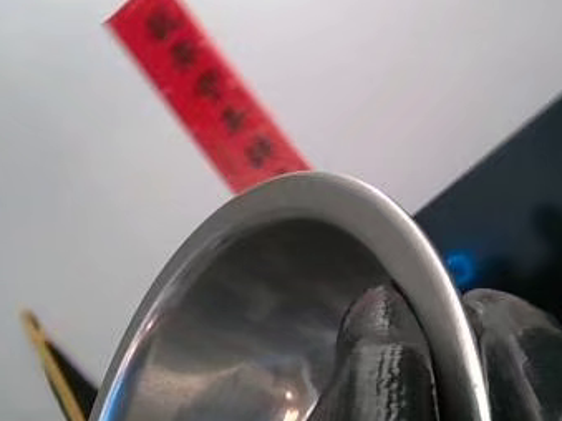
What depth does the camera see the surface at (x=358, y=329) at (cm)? 7.9 centimeters
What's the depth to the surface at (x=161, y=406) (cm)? 16.3 centimeters
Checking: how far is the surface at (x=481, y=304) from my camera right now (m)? 0.079 meters
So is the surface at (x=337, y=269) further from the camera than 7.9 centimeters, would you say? Yes
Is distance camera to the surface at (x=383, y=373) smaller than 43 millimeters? No
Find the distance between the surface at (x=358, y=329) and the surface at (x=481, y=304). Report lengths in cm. 1.5 centimeters
